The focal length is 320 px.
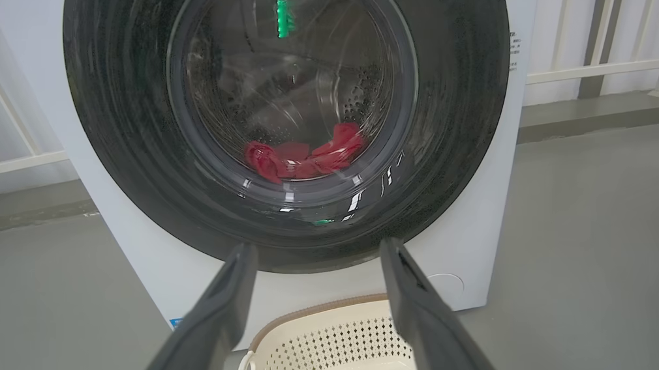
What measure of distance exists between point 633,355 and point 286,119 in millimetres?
655

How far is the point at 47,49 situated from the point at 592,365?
81.9 centimetres

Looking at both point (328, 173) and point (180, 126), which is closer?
point (180, 126)

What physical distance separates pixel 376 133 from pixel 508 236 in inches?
19.68

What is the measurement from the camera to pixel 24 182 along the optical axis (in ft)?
3.58

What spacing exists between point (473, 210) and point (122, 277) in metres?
0.85

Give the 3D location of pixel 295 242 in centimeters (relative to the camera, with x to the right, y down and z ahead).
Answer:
(-4.4, 7.6, 41.6)

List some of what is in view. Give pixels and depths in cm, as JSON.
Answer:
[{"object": "white railing", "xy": [616, 63], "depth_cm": 104.2}, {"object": "door", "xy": [107, 96], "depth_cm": 30.3}]

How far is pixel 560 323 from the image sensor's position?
54.4 cm

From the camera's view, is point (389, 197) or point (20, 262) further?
point (20, 262)

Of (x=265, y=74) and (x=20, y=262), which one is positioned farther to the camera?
(x=20, y=262)

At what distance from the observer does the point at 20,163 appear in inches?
39.79

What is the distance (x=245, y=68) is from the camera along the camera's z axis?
1.308 ft

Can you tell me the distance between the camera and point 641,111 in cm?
103.3

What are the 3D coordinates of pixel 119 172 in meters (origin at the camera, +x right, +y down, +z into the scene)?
(-0.221, -0.013, 0.330)

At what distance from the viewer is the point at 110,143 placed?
31.7 centimetres

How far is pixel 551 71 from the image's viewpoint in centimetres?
107.1

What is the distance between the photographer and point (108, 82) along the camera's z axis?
0.30m
